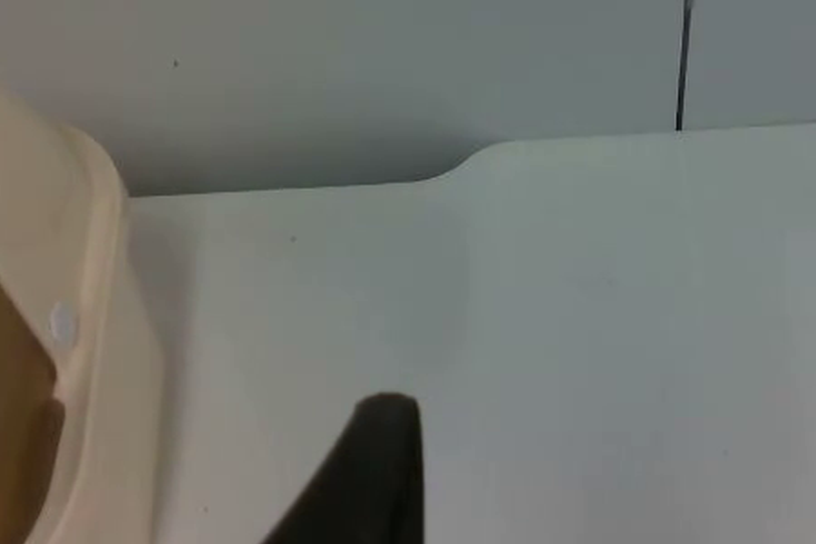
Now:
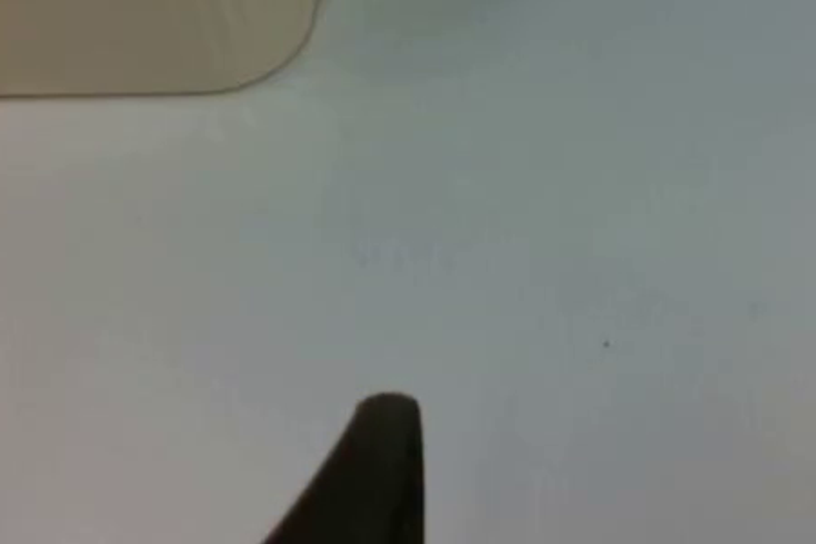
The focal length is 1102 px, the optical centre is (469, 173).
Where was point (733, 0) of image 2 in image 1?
[623, 501]
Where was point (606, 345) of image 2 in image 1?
out of view
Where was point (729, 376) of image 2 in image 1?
out of view
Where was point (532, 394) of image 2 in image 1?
out of view
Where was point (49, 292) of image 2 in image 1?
out of view
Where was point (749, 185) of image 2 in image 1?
out of view
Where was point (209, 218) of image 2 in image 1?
out of view
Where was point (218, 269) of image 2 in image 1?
out of view
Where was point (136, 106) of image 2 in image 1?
out of view
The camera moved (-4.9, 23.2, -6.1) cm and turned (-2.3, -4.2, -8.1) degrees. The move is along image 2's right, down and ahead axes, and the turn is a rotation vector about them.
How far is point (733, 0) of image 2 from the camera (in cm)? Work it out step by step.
Same point in image 1: (623, 501)
Lens distortion: small
With the camera's turn undone = (623, 501) rotated by (2.3, 4.2, 8.1) degrees = (659, 481)
Parallax in y = 481 - 0 = 481 px
Pixels from centre = 481 - 173 = 308 px
Depth = (focal length * move down - pixels from centre * move ahead) / parallax = (1102 * 23.2 - 308 * (-6.1)) / 481 = (25566.4 - (-1878.8)) / 481 = 27445.2 / 481 = 57.1 cm
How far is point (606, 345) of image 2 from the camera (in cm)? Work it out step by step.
Same point in image 1: out of view, so can't triangulate
Depth: about 44.3 cm
